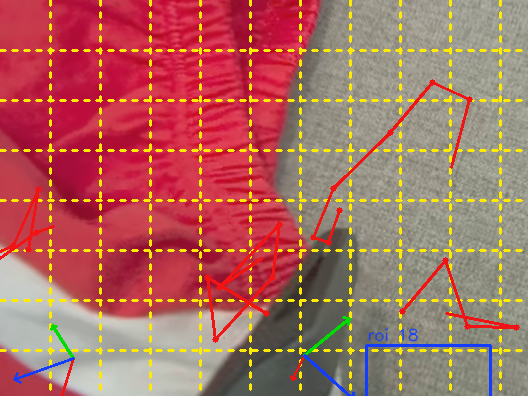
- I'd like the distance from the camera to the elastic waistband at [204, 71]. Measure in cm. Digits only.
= 15.6
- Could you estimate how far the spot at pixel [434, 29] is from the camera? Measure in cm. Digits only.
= 17.2
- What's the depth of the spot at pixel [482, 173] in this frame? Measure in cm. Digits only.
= 15.2
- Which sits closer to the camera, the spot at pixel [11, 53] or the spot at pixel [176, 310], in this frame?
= spot at pixel [176, 310]
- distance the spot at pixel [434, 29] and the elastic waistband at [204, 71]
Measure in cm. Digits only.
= 7.0
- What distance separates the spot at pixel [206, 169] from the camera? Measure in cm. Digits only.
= 14.8
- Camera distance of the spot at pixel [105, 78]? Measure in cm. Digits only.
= 15.9
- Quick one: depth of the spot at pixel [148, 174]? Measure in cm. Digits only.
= 15.2
